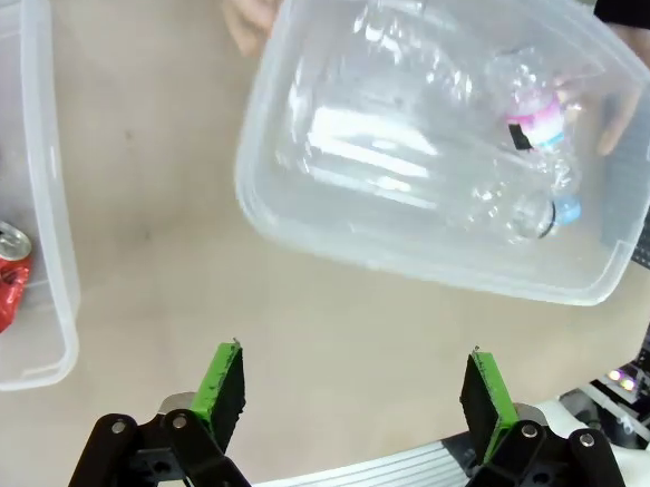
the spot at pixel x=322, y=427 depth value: 45.6 centimeters
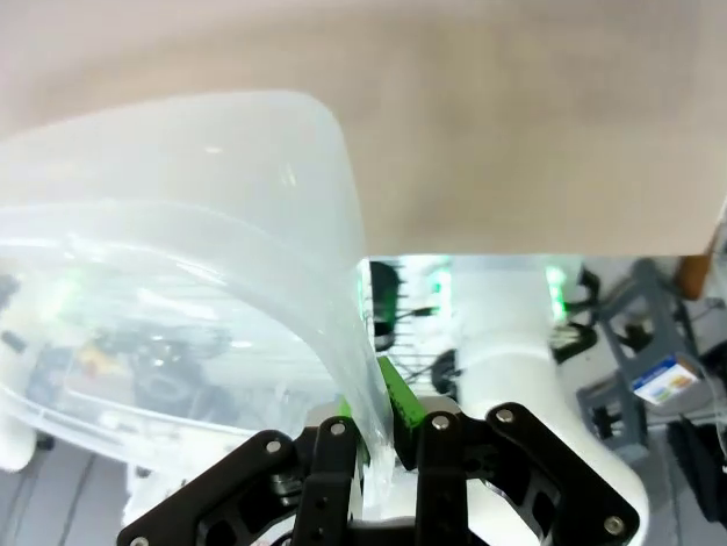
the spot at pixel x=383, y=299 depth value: 55.5 centimeters
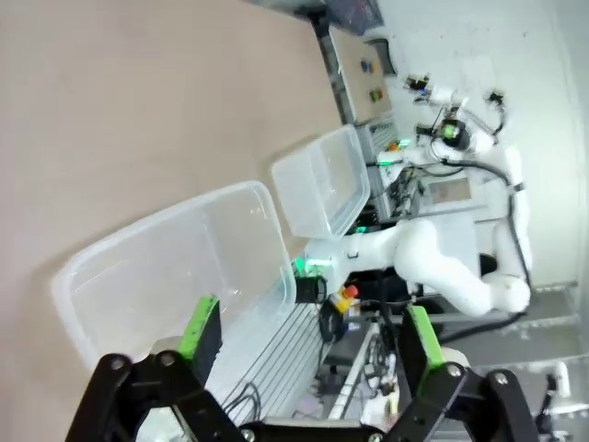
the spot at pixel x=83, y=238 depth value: 33.4 centimeters
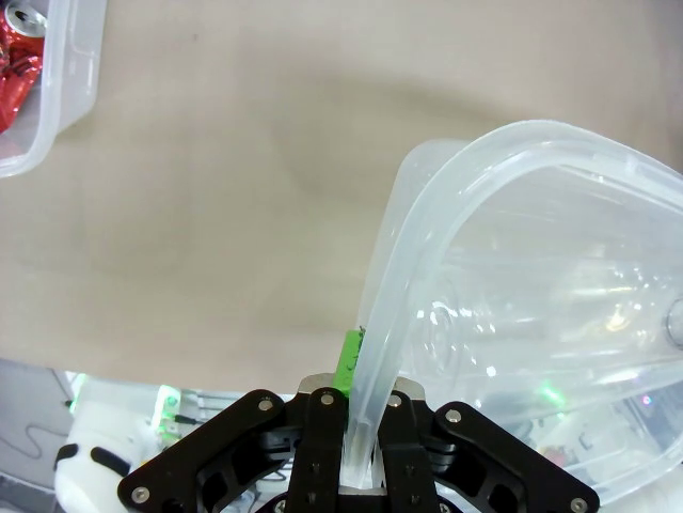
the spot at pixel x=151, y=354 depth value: 35.4 centimeters
